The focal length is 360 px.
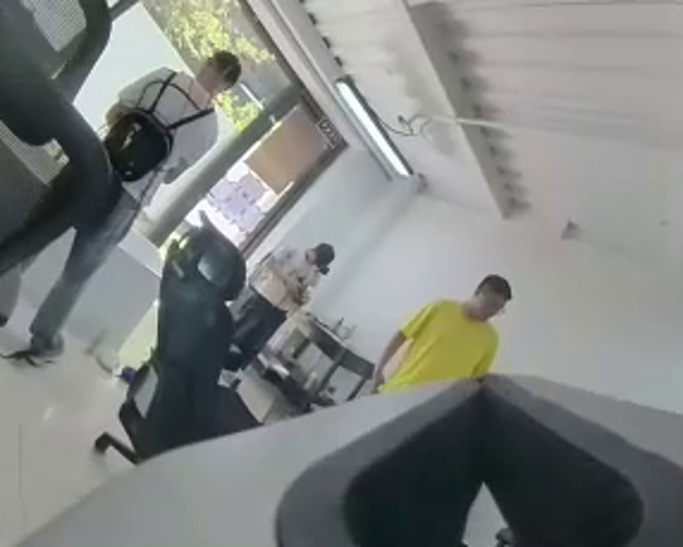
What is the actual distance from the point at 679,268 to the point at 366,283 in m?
4.556

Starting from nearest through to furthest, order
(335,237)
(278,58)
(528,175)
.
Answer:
(528,175) < (278,58) < (335,237)

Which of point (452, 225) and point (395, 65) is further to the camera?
point (452, 225)

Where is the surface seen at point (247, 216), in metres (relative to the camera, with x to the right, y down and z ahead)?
(-1.495, -0.853, 5.960)

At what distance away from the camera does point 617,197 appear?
10.166 ft

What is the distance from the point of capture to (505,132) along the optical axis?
363.4cm

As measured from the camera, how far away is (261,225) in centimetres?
606.0

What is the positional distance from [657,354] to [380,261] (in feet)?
14.113

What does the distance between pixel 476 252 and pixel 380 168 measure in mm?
2473

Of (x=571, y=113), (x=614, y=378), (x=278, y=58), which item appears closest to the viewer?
(x=571, y=113)

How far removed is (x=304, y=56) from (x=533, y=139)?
3567 mm

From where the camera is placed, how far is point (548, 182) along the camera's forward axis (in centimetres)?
383.2

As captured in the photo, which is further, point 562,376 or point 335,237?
point 335,237

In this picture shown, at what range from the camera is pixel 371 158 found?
6287 millimetres

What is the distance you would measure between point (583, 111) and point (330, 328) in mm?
4683

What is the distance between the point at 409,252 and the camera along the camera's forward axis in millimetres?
5841

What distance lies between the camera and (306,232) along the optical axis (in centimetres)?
617.2

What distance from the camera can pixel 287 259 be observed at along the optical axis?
4744mm

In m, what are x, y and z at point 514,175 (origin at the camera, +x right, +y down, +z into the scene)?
(2.215, -1.260, 4.231)

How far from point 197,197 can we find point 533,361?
500.5 cm

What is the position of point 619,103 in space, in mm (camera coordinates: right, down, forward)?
(2214, -1370, 2117)

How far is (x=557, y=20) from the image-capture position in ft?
6.332

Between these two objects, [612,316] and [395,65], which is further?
[395,65]
